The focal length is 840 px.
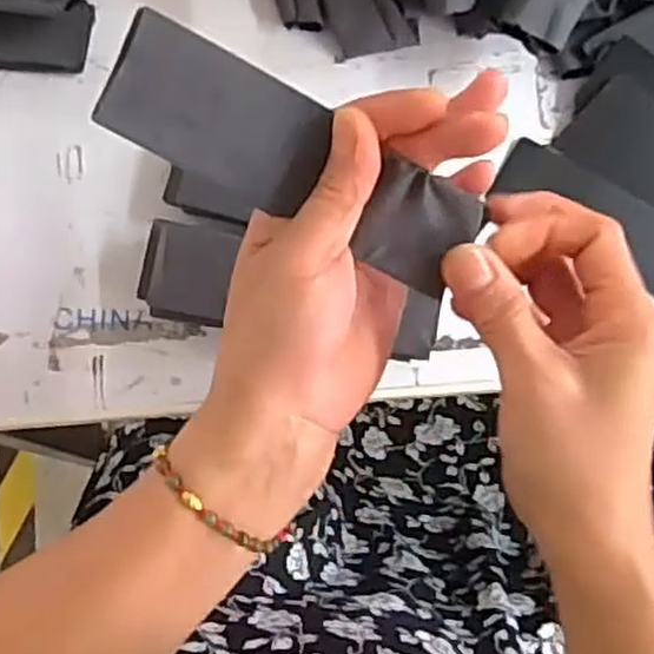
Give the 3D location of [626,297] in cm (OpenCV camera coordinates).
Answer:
(11.0, -1.1, 31.7)

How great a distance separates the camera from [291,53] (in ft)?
1.663

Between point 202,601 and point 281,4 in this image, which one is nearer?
point 202,601

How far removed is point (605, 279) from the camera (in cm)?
32.2

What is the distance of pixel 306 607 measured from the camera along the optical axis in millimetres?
461

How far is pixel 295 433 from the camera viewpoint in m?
0.328

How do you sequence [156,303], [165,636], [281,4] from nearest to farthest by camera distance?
1. [165,636]
2. [156,303]
3. [281,4]

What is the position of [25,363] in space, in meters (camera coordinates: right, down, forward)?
(-0.166, 0.020, 0.457)

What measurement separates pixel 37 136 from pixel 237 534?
0.277 meters

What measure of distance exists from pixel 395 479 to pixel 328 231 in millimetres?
411

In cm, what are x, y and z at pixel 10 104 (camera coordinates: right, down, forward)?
(-18.4, -12.9, 48.6)

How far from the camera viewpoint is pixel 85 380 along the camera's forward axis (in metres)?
0.457

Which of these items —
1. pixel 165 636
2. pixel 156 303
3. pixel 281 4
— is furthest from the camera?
pixel 281 4

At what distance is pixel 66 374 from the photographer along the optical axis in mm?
457

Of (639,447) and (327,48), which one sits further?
(327,48)

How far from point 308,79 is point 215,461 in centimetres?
27.2

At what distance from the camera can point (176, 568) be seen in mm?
332

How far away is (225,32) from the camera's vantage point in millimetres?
507

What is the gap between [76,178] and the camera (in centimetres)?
48.5

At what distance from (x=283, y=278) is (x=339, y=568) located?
0.285 m

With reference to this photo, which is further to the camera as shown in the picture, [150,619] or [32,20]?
[32,20]

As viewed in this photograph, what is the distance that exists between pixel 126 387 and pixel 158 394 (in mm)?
19

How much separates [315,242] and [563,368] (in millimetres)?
102
